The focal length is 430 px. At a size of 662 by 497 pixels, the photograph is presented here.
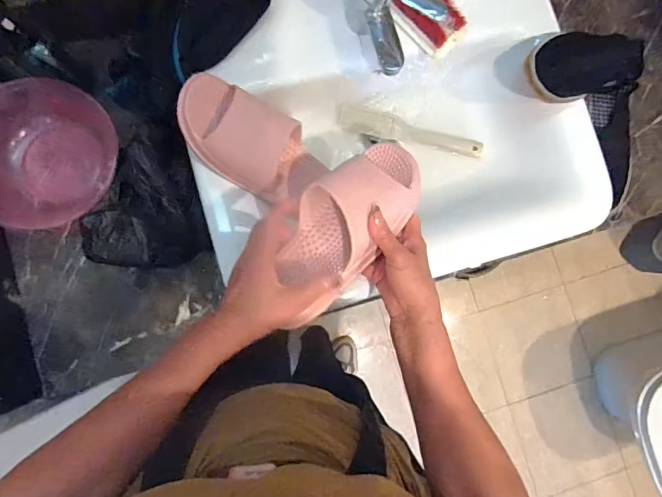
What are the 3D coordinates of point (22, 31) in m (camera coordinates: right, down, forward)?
(-0.346, -0.244, 0.485)

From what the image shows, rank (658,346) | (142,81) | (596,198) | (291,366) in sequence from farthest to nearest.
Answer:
(658,346) > (291,366) > (596,198) > (142,81)

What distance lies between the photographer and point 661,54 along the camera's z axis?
0.631 metres

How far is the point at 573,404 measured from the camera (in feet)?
3.790

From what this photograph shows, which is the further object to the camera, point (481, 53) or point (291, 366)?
point (291, 366)

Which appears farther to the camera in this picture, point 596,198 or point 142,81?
point 596,198

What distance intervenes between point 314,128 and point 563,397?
1034mm

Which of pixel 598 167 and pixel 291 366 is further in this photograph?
pixel 291 366

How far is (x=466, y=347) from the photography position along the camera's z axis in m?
1.237

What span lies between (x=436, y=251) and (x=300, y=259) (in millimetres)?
227

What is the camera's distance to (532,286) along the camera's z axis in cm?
119.4

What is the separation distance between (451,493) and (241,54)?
51.4 centimetres

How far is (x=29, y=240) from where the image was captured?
579mm

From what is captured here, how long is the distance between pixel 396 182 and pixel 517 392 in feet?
3.144

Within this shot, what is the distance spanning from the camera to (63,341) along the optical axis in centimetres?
58.9

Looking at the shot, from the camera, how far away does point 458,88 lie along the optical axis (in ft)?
2.009

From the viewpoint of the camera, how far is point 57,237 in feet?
1.908

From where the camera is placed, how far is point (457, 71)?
1.988 feet

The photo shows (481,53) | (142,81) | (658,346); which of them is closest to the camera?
(142,81)

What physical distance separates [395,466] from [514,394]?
0.924 m

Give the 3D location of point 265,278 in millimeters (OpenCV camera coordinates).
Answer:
(-63, 29, 418)

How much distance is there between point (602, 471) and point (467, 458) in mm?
1035

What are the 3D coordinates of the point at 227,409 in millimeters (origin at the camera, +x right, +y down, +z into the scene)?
(-98, 153, 419)
